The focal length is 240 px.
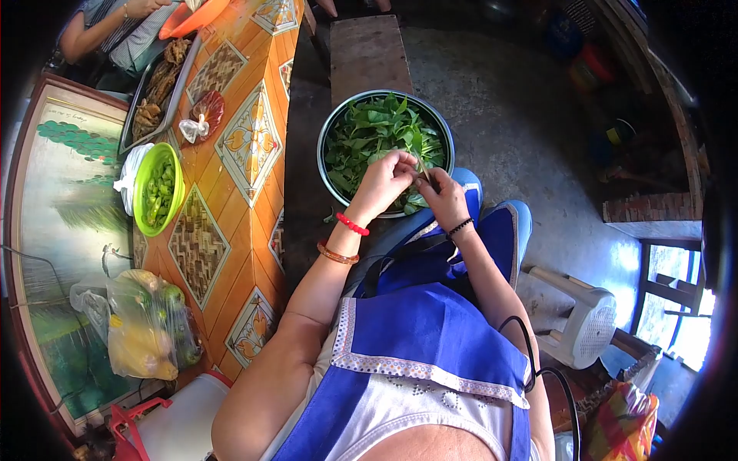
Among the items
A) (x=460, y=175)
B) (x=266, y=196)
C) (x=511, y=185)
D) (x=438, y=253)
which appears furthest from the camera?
(x=511, y=185)

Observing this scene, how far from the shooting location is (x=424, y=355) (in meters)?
0.177

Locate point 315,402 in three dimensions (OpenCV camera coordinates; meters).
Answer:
(-0.035, 0.127, 0.145)

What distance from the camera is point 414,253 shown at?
434 mm

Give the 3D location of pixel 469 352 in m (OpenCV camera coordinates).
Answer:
(0.109, 0.117, 0.199)

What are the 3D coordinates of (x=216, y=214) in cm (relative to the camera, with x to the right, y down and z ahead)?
(-24.6, -3.6, 34.4)

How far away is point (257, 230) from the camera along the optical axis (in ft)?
1.152

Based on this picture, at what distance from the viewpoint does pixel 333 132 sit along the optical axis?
0.507 meters

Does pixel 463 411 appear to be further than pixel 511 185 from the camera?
No

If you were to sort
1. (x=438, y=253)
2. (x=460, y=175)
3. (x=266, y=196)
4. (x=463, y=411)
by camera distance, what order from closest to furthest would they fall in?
(x=463, y=411)
(x=266, y=196)
(x=438, y=253)
(x=460, y=175)

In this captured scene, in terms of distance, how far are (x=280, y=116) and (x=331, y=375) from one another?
44.2 centimetres

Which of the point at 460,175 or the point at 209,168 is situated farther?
the point at 460,175

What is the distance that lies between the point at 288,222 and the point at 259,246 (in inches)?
29.27

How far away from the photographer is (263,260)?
14.63 inches

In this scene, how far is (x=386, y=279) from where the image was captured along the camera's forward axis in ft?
1.344

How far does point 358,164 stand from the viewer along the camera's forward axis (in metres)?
0.472

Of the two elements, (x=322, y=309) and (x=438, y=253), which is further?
(x=438, y=253)

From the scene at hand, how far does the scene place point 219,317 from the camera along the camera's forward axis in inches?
13.87

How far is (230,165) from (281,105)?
167 millimetres

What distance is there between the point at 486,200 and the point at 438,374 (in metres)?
0.959

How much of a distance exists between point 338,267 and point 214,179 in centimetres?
26.4

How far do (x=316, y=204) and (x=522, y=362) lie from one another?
100.7 cm

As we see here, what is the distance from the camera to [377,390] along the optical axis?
16.5cm
